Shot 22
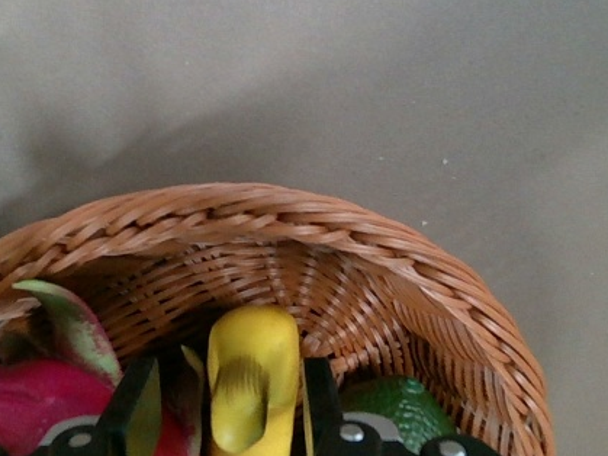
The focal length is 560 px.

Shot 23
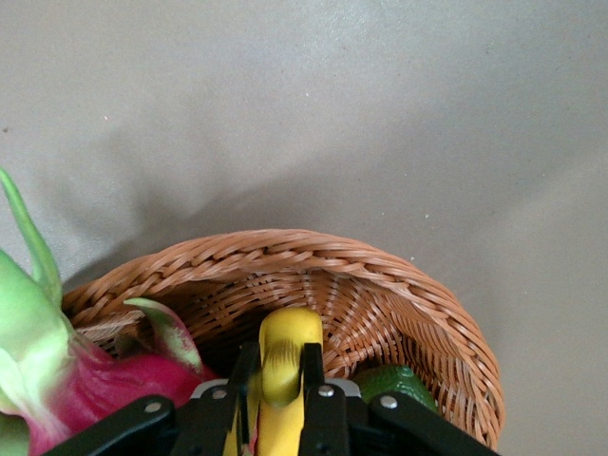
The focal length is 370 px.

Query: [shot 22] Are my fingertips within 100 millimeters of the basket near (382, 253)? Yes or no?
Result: Yes
